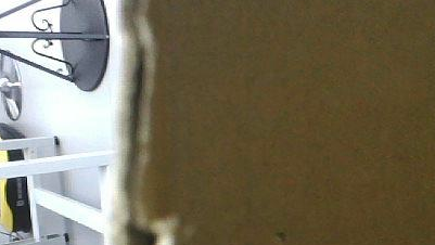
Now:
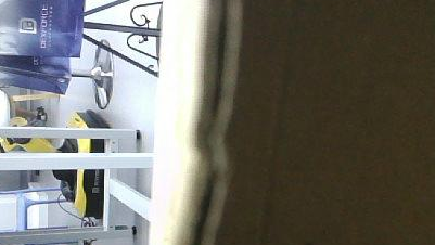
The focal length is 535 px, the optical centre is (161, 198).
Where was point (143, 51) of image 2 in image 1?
[50, 55]
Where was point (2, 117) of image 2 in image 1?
out of view
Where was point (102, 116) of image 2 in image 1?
[16, 128]
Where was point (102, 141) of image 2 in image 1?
[20, 151]
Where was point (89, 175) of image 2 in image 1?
[11, 186]
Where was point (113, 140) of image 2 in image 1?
[31, 149]
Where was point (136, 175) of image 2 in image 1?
[60, 180]
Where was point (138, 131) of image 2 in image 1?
[56, 137]
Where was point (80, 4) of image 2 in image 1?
out of view
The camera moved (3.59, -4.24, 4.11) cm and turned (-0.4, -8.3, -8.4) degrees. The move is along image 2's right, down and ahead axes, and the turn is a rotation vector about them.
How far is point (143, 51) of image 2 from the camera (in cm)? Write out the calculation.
In image 1: (50, 55)
Lens distortion: small
Corrected for the turn = (50, 55) rotated by (0.4, 8.3, 8.4) degrees = (150, 45)
Disparity in x = 150 - 143 = 7 px, too small to triangulate
Depth ~ 254.3 cm
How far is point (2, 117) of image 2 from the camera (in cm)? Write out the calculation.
In image 1: out of view, so can't triangulate
Depth ~ 356.6 cm
